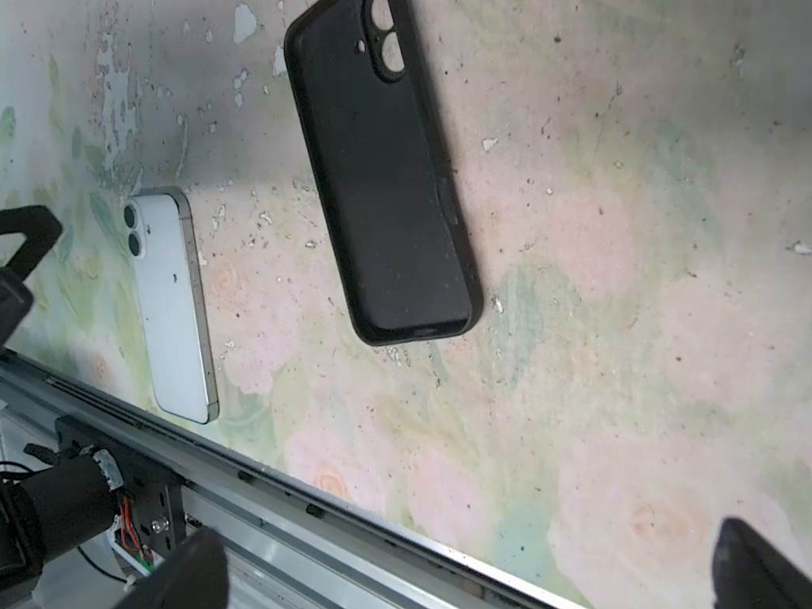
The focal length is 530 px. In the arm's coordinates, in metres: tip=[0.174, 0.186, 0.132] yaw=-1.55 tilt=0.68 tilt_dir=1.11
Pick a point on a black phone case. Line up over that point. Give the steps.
Black phone case: pixel (398, 237)
Going straight down, the gripper lands at: (649, 348)
Error right in the image ≈ -0.113 m
Error up in the image ≈ 0.028 m
Image right, in the arm's axes = (cos(yaw), sin(yaw)) = (cos(-1.55), sin(-1.55)) = (0.021, -1.000)
Image up, in the arm's axes = (-sin(yaw), cos(yaw)) = (1.000, 0.021)
Move = error right × image right + error up × image up = -0.113 × (0.021, -1.000) + 0.028 × (1.000, 0.021) = (0.026, 0.114) m
New position = tip + move = (0.174, 0.186) + (0.026, 0.114) = (0.200, 0.300) m
Length of the move = √(0.026² + 0.114²) = 0.117 m
Already lined up (within 0.02 m)? 0.117 ≥ 0.02, so no
